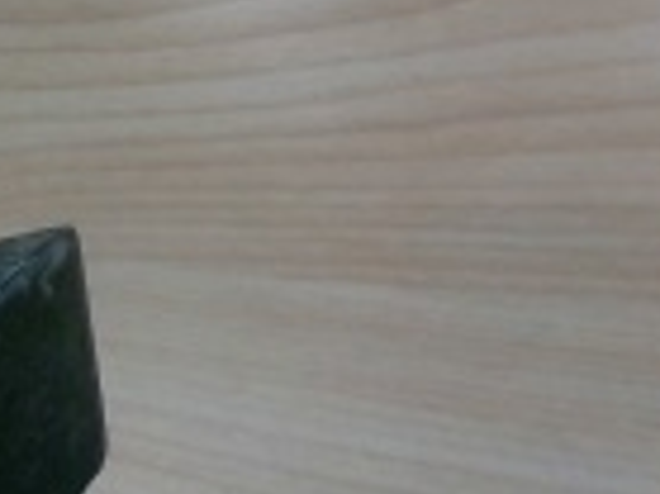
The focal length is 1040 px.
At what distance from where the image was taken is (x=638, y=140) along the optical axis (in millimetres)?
163

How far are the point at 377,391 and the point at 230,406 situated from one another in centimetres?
2.2

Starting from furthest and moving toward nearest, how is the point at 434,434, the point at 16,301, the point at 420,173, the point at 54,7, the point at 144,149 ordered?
the point at 54,7 > the point at 144,149 > the point at 420,173 > the point at 434,434 > the point at 16,301

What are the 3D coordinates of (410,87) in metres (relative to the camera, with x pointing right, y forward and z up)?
(0.015, 0.185, 0.029)

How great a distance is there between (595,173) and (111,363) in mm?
80

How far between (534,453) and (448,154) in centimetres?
5.7

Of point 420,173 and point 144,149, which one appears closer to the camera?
point 420,173

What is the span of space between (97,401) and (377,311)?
6.3 cm

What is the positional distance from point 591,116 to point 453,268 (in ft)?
0.122

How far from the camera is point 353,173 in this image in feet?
0.577

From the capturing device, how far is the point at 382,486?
14.0 centimetres

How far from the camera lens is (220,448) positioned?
0.495 ft

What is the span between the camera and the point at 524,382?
0.143 metres

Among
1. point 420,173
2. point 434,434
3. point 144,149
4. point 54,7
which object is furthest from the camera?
point 54,7

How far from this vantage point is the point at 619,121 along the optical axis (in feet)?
0.547

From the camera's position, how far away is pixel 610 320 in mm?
144

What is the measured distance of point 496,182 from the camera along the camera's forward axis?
0.166 meters

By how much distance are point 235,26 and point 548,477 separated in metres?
0.116

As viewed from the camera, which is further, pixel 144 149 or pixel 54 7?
pixel 54 7

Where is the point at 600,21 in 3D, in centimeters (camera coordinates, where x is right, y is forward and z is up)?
(5.0, 18.3, 4.1)

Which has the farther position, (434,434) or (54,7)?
(54,7)

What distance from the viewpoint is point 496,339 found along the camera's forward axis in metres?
0.148

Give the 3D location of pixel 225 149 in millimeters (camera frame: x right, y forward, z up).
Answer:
(-17, 188, 17)
